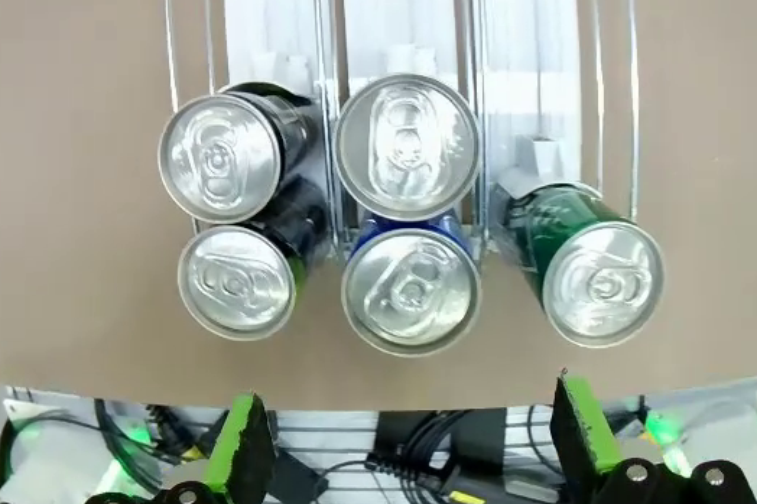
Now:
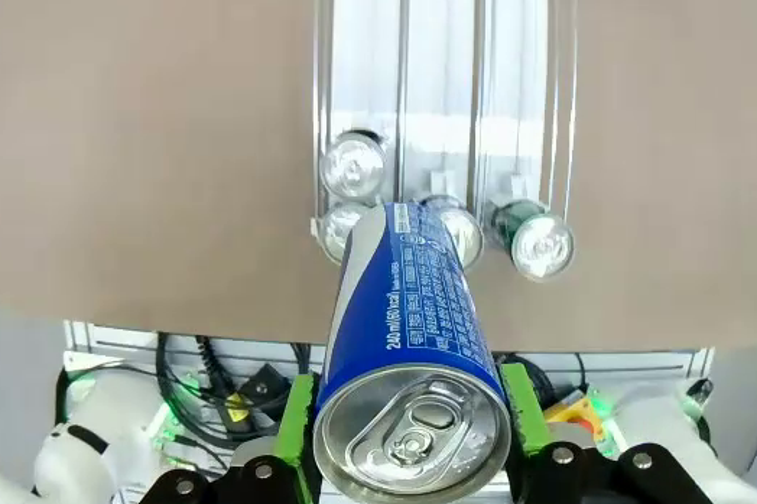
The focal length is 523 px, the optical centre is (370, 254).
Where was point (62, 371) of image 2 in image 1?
[7, 422]
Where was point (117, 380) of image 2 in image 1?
[57, 436]
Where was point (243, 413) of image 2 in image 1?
hidden
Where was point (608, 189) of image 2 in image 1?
[685, 151]
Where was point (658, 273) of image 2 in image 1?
[755, 272]
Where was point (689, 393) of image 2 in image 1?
out of view
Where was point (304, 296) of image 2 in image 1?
[229, 348]
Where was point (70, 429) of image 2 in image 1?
out of view
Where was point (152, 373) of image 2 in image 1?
[95, 426]
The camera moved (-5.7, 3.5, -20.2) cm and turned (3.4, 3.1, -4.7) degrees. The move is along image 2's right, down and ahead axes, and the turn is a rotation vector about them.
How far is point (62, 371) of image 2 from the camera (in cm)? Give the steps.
In image 1: (7, 422)
Lens distortion: too large to triangulate
Depth by eye ≈ 74.8 cm
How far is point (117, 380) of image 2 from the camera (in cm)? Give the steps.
In image 1: (57, 436)
Lens distortion: too large to triangulate
Depth by eye ≈ 71.7 cm
